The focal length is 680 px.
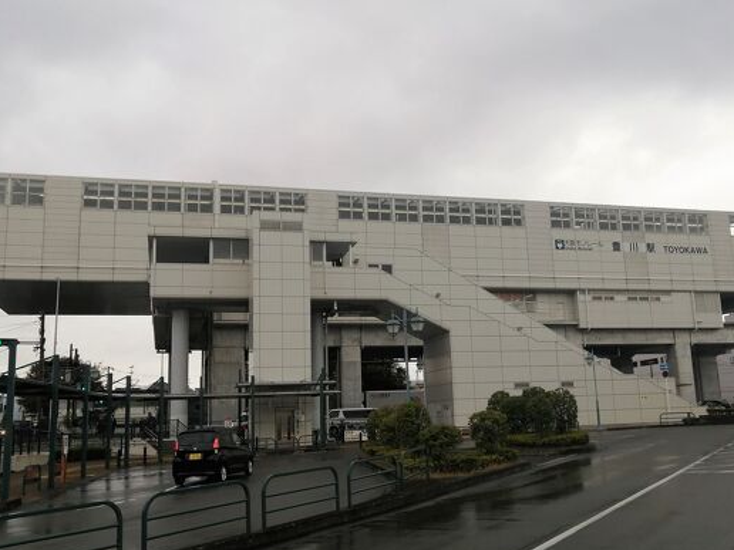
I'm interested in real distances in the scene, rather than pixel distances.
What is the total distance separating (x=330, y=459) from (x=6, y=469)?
1424cm

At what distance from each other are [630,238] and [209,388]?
46.1 m

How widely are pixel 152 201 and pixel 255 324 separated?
2269 cm

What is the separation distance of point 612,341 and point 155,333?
45.9m

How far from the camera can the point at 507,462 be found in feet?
72.4

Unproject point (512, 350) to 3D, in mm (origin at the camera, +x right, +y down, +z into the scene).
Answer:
(10756, 5560, 49695)

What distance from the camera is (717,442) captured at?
98.1ft

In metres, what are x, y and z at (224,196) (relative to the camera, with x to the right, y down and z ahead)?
(-13.26, -7.27, 63.52)

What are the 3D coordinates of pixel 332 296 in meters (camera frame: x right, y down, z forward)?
(-2.40, 1.48, 47.03)

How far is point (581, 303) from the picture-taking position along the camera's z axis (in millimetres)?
68829

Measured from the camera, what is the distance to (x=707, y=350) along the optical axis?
77963 mm

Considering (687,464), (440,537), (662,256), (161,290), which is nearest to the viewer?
(440,537)

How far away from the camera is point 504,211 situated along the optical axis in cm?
7088

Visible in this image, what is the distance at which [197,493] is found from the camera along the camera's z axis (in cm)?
1870

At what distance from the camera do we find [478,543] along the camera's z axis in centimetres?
1001

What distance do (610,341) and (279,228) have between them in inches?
1589

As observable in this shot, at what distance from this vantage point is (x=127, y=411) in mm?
30371

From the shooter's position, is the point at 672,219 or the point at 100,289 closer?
the point at 100,289

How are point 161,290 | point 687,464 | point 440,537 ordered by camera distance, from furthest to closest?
point 161,290 > point 687,464 > point 440,537

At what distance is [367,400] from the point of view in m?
64.5

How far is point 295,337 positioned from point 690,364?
4564 centimetres

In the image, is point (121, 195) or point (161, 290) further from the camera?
point (121, 195)

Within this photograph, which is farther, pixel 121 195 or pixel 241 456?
pixel 121 195
